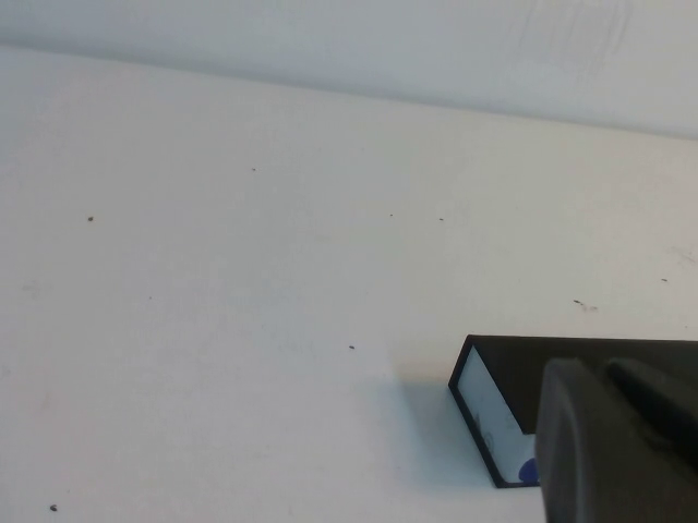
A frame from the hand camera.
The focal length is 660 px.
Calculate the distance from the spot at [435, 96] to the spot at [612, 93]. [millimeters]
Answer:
186 millimeters
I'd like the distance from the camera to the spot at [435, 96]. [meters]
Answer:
0.661 meters
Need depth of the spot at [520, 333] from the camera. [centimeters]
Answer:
37.6 centimeters
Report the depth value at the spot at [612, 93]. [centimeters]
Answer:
68.3 centimeters
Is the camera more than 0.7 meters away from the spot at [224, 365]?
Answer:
no
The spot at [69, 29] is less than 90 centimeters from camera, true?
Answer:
yes
